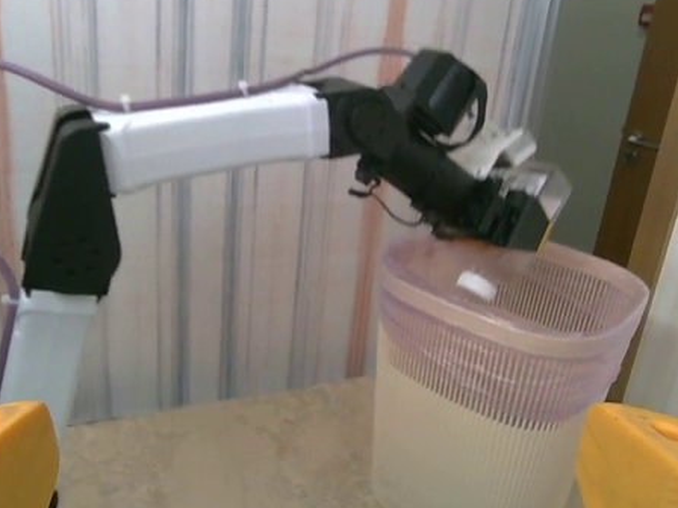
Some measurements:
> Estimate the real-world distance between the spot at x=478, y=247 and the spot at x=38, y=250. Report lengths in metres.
~0.412 metres
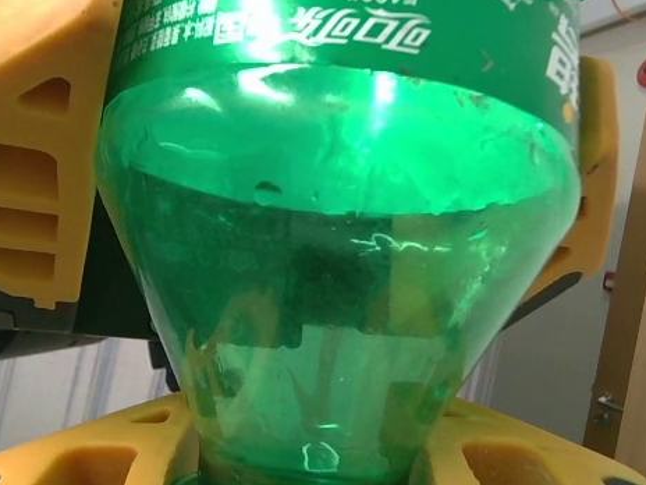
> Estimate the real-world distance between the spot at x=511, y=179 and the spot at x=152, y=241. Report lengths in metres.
~0.037 metres
